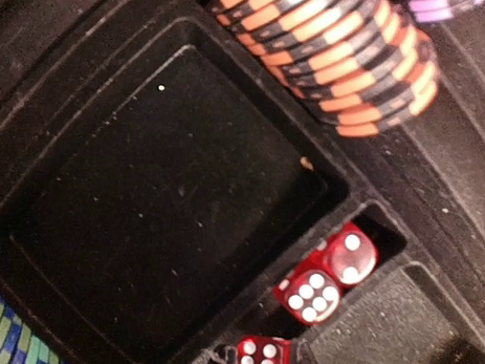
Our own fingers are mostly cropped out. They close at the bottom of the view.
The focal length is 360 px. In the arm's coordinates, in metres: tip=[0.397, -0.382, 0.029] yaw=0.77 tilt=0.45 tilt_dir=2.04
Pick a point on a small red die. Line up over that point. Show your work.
Small red die: at (262, 355)
Going straight down, the gripper lands at: (254, 331)
Offset right in the picture ≈ -0.002 m
Offset up in the picture ≈ 0.007 m, ignoring height (the point only appears below the landing spot because of the viewpoint)
Picture right, in the arm's axes = (cos(yaw), sin(yaw)) = (cos(0.77), sin(0.77)) = (0.718, 0.696)
Picture up, in the arm's axes = (-sin(yaw), cos(yaw)) = (-0.696, 0.718)
Move = offset right × picture right + offset up × picture up = -0.002 × (0.718, 0.696) + 0.007 × (-0.696, 0.718) = (-0.006, 0.004) m
Goal = tip + move = (0.397, -0.382) + (-0.006, 0.004) = (0.391, -0.378) m
Length of the move = √((-0.006)² + 0.004²) = 0.007 m
Already lined up (within 0.02 m)? 0.007 < 0.02, so yes
